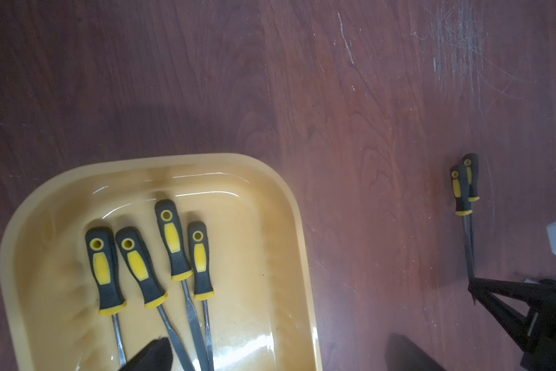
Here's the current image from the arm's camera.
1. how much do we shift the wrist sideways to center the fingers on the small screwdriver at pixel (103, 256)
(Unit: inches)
Something like 5.2 inches to the left.
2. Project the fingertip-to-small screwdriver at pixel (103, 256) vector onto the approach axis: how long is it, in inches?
Something like 3.1 inches.
